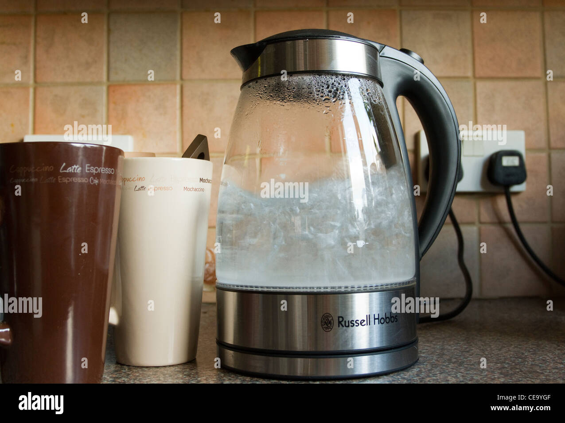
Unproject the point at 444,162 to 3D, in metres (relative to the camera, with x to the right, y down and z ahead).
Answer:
(0.16, -0.05, 0.48)

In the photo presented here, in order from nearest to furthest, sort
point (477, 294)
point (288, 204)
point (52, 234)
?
point (52, 234)
point (288, 204)
point (477, 294)

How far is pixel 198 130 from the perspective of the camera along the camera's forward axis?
2.67 ft

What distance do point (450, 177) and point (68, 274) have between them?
1.15 feet

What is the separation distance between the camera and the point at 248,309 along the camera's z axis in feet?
1.35

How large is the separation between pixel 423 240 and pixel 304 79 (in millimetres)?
196

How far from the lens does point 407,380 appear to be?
0.39m

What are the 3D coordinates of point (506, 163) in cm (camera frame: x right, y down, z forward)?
(37, -8, 79)

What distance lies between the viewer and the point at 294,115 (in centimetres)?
44

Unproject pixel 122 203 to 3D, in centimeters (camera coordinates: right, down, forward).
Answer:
(-14, -1, 44)

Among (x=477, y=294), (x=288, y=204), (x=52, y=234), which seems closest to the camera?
(x=52, y=234)

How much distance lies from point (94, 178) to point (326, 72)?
21 centimetres

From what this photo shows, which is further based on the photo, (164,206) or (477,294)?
(477,294)

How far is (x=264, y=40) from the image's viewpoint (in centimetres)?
44

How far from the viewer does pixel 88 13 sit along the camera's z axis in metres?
0.83

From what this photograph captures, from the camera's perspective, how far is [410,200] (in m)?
0.46

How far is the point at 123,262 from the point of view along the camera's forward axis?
0.44 metres

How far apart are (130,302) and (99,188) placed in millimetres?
129

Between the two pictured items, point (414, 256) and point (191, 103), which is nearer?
point (414, 256)

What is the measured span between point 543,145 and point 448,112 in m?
0.44

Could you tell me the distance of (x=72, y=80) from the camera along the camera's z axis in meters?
0.82

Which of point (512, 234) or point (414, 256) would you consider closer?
point (414, 256)

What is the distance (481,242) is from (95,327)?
2.12ft
